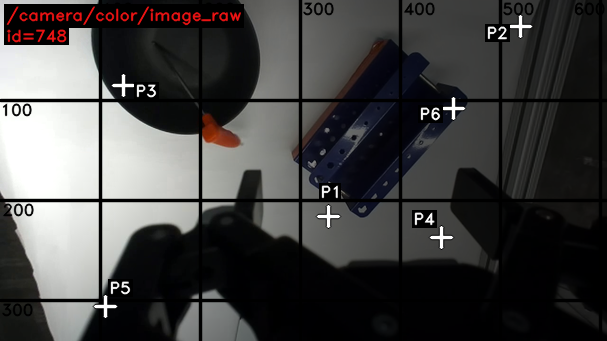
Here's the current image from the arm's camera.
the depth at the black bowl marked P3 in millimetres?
The distance between the lens and the black bowl marked P3 is 392 millimetres.
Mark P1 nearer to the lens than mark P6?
no
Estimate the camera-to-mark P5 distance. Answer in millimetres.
The camera is separated from mark P5 by 78 millimetres.
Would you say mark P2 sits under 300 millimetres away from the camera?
no
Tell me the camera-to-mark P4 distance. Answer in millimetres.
In this image, the depth of mark P4 is roughly 559 millimetres.
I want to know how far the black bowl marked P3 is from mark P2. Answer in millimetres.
The estimated distance from mark P2 to the black bowl marked P3 is 504 millimetres.
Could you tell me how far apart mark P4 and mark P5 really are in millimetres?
As the crow flies, mark P4 to mark P5 is 554 millimetres.
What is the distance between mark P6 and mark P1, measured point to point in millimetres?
As the crow flies, mark P6 to mark P1 is 231 millimetres.
